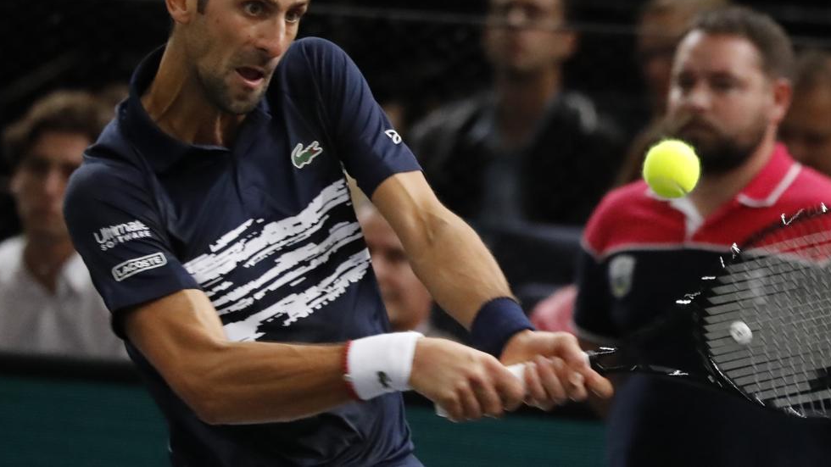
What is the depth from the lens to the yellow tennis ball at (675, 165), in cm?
718.7
